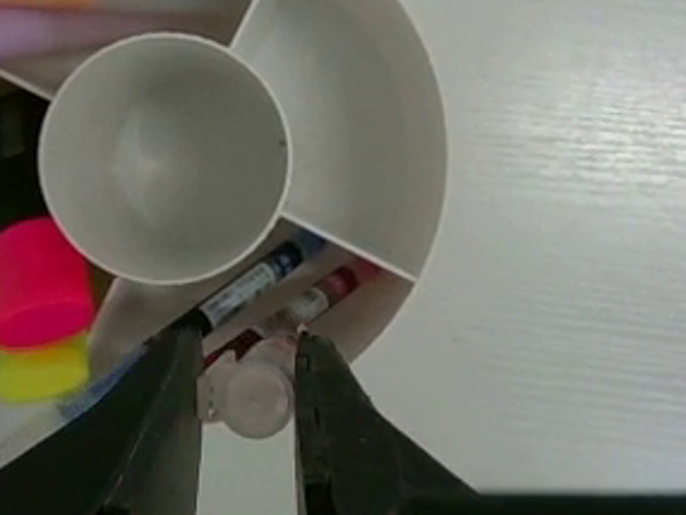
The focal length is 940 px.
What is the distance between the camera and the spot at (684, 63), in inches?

about 13.8 in

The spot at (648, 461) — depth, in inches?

about 14.3 in

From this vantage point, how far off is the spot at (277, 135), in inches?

about 9.0 in

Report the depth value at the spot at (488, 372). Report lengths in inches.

about 14.1 in

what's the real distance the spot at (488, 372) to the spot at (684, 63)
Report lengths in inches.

about 5.3 in

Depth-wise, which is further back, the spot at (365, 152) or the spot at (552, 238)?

the spot at (552, 238)

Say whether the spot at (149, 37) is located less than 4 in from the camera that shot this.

nope

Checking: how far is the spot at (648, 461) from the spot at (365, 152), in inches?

about 6.8 in

